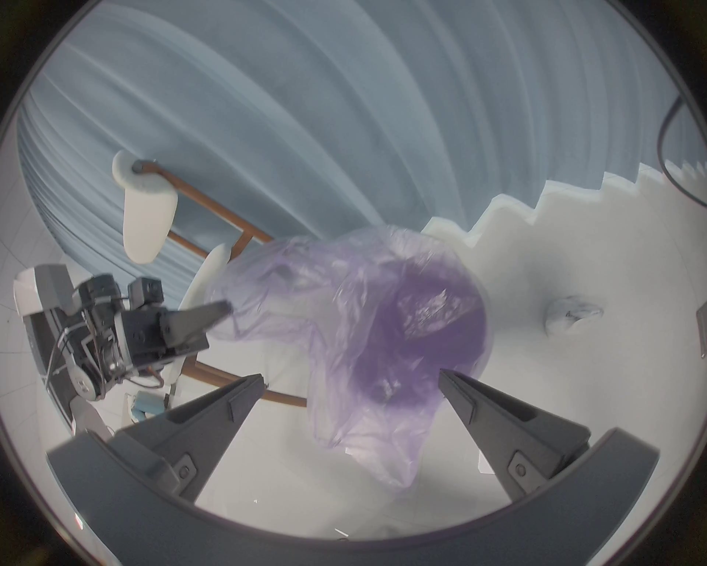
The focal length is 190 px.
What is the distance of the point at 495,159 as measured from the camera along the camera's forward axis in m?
0.350

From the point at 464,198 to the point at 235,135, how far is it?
0.553 metres

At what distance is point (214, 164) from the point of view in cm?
40.0

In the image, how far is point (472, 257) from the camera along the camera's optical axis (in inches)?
17.30

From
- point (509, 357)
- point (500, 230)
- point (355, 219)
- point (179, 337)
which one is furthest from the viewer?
point (355, 219)

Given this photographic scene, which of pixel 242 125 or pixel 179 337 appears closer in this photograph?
pixel 179 337

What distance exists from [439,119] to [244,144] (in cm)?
41.1

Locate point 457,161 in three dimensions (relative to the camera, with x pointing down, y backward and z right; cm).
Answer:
(-26.2, -33.6, 22.3)

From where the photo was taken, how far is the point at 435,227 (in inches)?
21.55

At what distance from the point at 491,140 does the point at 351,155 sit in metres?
0.327

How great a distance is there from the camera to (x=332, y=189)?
47.9 cm

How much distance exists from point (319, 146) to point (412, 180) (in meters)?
0.266

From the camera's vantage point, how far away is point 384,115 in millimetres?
320

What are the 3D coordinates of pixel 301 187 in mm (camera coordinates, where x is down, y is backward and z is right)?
(-247, -450, -133)

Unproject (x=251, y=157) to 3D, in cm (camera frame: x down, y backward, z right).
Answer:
(-29.1, -35.8, -23.4)

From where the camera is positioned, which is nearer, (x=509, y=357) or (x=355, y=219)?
(x=509, y=357)

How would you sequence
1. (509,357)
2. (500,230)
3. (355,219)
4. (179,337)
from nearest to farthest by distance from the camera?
1. (179,337)
2. (509,357)
3. (500,230)
4. (355,219)

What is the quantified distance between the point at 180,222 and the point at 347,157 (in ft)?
1.985

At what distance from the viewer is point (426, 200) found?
19.86 inches

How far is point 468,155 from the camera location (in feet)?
1.102

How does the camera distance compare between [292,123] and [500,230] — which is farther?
[500,230]

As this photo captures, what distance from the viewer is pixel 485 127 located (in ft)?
0.961

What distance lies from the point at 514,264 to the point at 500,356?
0.210m
